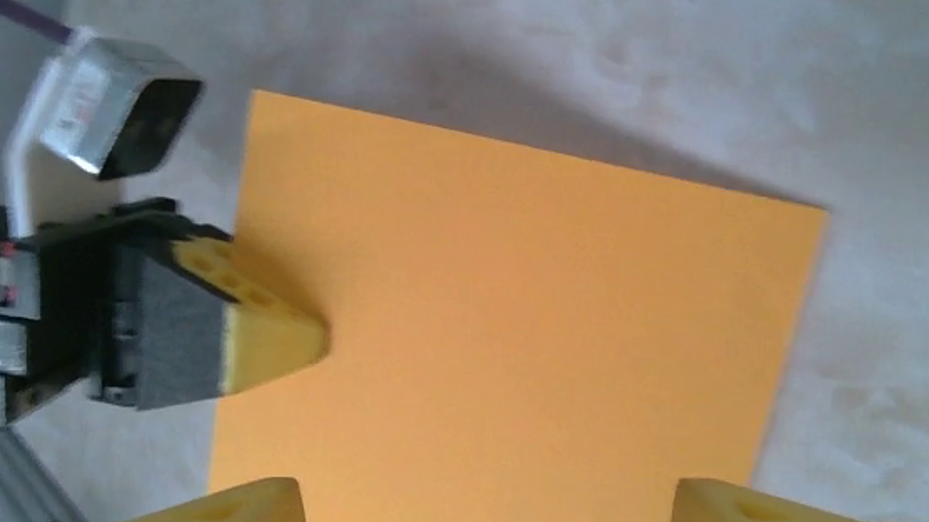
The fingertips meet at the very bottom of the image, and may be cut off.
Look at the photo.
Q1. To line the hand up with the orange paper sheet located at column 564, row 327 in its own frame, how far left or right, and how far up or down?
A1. right 0.03 m, down 0.04 m

